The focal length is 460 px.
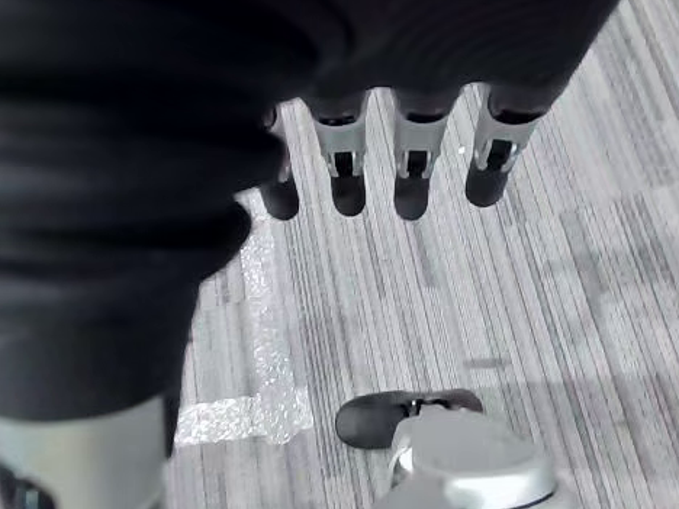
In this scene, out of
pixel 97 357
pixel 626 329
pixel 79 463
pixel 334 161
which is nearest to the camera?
pixel 97 357

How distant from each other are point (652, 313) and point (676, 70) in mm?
350

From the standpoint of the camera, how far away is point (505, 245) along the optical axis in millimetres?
619

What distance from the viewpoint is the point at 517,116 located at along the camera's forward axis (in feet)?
0.461

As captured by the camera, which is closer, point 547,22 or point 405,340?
point 547,22

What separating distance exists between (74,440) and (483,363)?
569mm

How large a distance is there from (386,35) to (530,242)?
23.35 inches

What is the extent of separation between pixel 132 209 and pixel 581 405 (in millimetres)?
635

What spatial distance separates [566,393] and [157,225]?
2.044 ft

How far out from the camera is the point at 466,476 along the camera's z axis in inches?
10.81

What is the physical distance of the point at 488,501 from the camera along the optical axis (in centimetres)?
26.2

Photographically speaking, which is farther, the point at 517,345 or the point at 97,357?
the point at 517,345

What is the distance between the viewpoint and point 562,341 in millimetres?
582

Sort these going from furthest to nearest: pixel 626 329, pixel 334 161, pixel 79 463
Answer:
pixel 626 329
pixel 334 161
pixel 79 463

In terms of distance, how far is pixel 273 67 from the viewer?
5.7 centimetres

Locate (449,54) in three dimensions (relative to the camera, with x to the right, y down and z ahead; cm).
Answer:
(2.0, -3.7, 8.5)

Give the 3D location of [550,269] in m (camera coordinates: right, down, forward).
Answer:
(0.280, 0.019, 0.604)

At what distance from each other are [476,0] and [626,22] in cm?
78.4

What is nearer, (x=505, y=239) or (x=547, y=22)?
(x=547, y=22)

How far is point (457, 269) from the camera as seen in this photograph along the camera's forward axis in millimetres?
621

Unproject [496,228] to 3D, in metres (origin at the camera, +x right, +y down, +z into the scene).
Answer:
(0.216, -0.036, 0.626)

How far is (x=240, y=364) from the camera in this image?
25.60 inches

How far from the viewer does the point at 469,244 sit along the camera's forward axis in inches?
24.67
